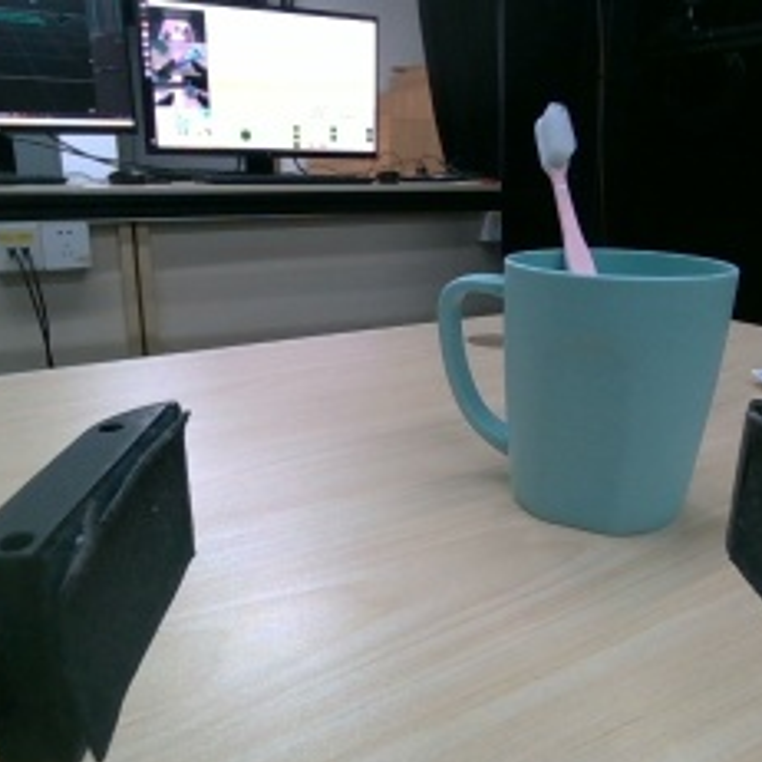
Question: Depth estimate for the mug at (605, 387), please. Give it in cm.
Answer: 25.5 cm

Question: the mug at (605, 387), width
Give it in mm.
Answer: 107 mm

